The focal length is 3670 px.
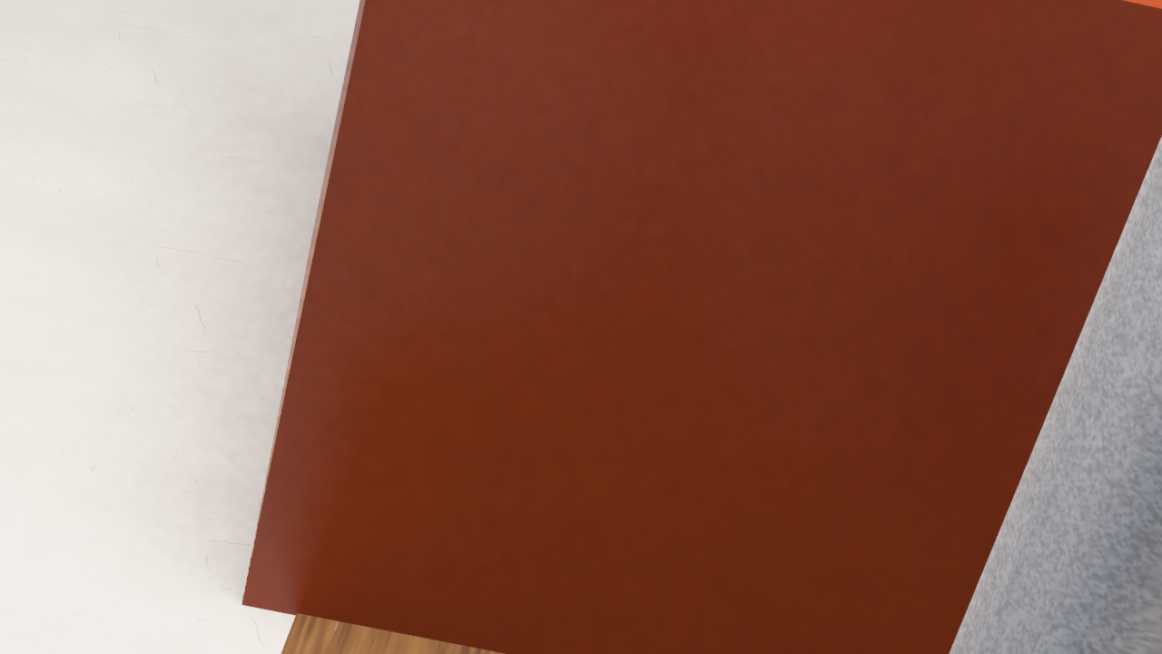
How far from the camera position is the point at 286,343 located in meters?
1.144

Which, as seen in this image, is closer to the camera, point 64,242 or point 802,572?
point 802,572

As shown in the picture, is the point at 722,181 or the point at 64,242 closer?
the point at 722,181

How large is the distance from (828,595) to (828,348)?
0.244 feet

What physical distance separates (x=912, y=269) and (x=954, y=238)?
1.4 centimetres

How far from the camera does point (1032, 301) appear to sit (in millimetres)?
955

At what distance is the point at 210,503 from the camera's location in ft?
3.422

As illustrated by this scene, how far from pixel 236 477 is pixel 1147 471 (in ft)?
1.778

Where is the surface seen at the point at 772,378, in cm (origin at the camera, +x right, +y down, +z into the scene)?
(5.0, 1.4, 96.6)

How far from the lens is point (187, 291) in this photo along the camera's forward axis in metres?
1.163

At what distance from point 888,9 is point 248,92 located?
0.443 metres

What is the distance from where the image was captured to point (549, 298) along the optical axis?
0.956 meters

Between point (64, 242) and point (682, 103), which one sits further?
point (64, 242)

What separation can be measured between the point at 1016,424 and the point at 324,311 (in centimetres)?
18.5

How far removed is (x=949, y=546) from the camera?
98.7 cm

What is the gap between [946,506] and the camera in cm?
98.1

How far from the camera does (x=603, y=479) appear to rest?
0.979 meters

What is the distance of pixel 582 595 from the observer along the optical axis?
0.994 m

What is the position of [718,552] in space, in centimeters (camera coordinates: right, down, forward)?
(3.7, 6.1, 98.8)

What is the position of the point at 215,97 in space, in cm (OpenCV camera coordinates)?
(-13.0, -8.2, 130.8)

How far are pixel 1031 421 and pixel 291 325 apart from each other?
282mm
